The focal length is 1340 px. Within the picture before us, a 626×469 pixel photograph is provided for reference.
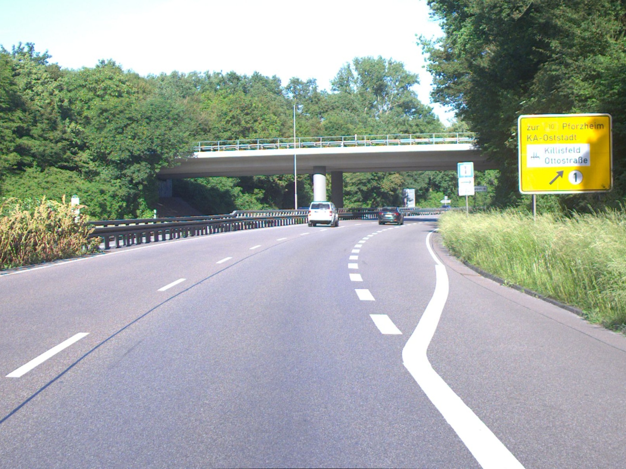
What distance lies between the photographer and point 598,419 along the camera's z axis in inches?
373

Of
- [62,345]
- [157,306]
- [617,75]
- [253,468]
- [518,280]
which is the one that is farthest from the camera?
[617,75]

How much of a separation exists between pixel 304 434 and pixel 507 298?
41.8 feet

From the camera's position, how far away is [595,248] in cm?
1980

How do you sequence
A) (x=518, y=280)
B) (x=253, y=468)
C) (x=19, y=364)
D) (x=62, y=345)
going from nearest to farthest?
(x=253, y=468), (x=19, y=364), (x=62, y=345), (x=518, y=280)

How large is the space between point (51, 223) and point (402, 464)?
1004 inches

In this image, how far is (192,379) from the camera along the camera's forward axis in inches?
430

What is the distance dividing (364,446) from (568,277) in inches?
581

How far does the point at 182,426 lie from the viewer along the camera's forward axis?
28.7 feet

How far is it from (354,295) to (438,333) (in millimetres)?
5726

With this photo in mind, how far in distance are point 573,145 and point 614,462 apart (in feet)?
96.4

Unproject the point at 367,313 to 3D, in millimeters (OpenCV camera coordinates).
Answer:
(727, 1039, 17707)

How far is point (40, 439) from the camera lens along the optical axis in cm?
813

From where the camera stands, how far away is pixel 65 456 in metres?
7.78

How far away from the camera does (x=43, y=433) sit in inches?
330

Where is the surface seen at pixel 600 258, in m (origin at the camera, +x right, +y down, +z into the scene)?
(4.34, 0.36, 20.22)

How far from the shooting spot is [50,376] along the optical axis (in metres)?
10.9

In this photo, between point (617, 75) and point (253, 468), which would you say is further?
point (617, 75)

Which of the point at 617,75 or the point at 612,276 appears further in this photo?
the point at 617,75

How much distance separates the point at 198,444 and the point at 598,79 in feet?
110

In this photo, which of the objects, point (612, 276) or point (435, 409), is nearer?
point (435, 409)

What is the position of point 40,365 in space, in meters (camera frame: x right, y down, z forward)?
(-2.34, 1.11, 11.47)

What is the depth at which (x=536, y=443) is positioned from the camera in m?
8.30
